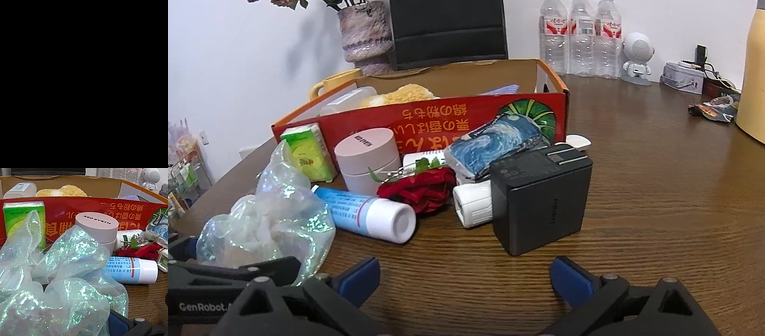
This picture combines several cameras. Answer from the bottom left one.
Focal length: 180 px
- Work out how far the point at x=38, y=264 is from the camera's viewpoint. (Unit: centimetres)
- The camera is 13.6 cm from the point at x=38, y=264.
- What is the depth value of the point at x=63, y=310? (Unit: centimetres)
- It's about 11.1 cm away.
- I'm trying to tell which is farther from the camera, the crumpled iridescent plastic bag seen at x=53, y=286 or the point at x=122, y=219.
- The point at x=122, y=219, by depth.
